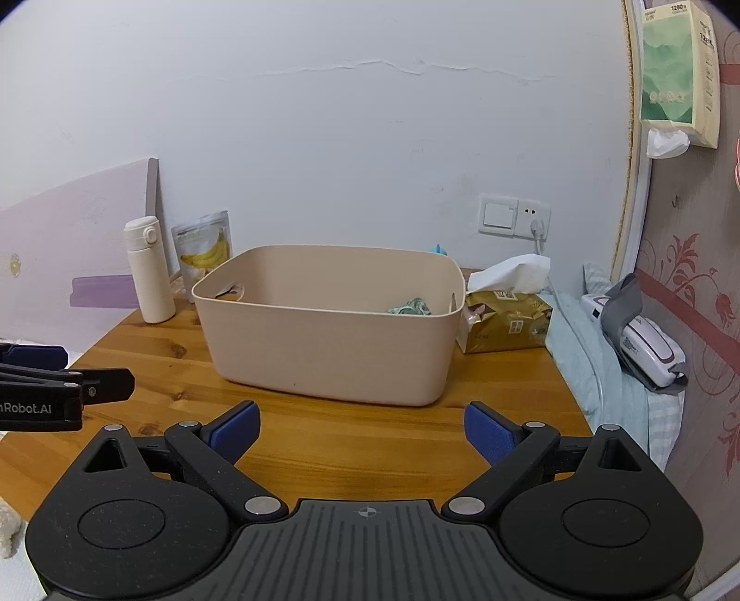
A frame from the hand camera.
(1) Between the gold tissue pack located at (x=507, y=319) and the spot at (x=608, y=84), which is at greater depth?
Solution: The spot at (x=608, y=84) sits farther back.
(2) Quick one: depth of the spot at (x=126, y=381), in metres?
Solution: Looks like 0.166 metres.
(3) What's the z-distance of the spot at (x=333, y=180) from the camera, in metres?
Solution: The camera is 0.711 metres from the spot at (x=333, y=180).
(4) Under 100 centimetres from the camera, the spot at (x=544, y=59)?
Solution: yes
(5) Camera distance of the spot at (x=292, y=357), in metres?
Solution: The camera is 0.337 metres from the spot at (x=292, y=357).
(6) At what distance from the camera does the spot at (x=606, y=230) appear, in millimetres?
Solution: Around 698 millimetres.
